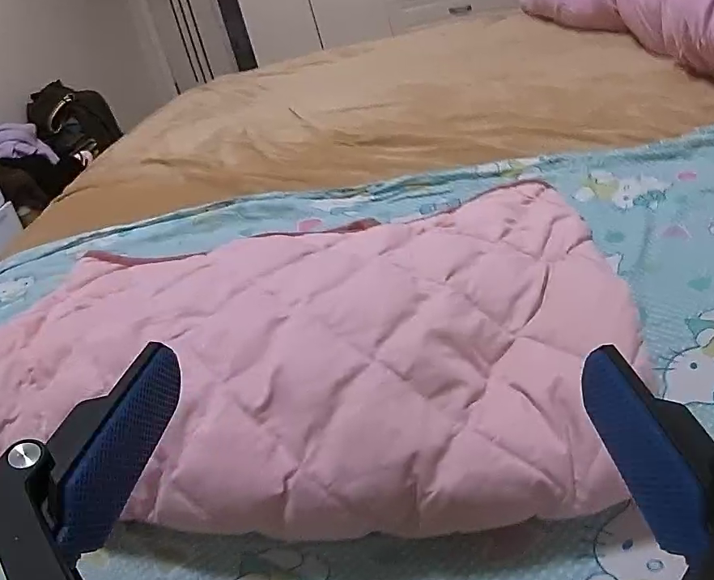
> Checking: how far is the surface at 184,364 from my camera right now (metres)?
About 0.335 metres
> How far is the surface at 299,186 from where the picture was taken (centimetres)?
About 75.2 centimetres
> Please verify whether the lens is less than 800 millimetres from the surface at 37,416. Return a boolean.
True
